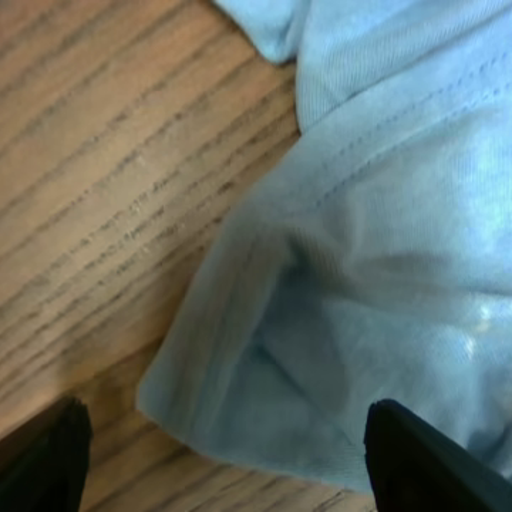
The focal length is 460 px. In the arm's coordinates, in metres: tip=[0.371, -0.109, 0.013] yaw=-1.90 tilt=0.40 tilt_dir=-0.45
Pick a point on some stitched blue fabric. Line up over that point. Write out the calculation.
Stitched blue fabric: at (444, 269)
Where the gripper would land: (222, 395)
Error right in the image ≈ 0.053 m
Error up in the image ≈ 0.031 m
Image right, in the arm's axes = (cos(yaw), sin(yaw)) = (cos(-1.90), sin(-1.90)) = (-0.323, -0.946)
Image up, in the arm's axes = (-sin(yaw), cos(yaw)) = (0.946, -0.323)
Move = error right × image right + error up × image up = 0.053 × (-0.323, -0.946) + 0.031 × (0.946, -0.323) = (0.012, -0.060) m
Target = tip + move = (0.371, -0.109) + (0.012, -0.060) = (0.383, -0.169) m
Length of the move = √(0.012² + (-0.060)²) = 0.061 m
Lined up before moving (within 0.02 m)? 0.061 ≥ 0.02, so no
